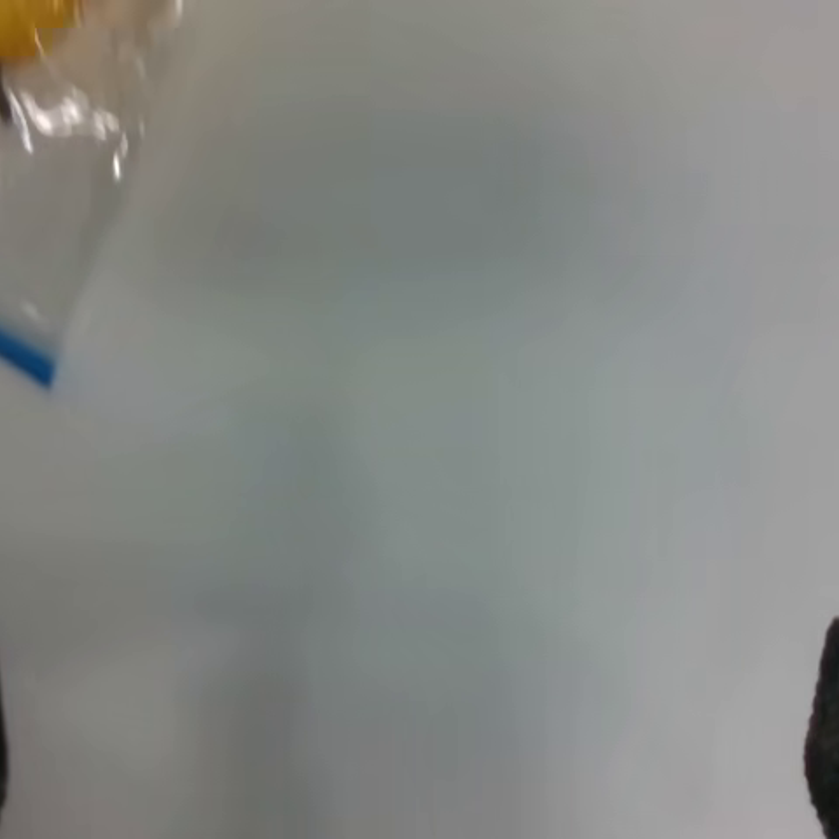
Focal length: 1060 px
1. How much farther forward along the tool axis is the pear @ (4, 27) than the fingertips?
~30.4 cm
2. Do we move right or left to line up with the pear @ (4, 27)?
left
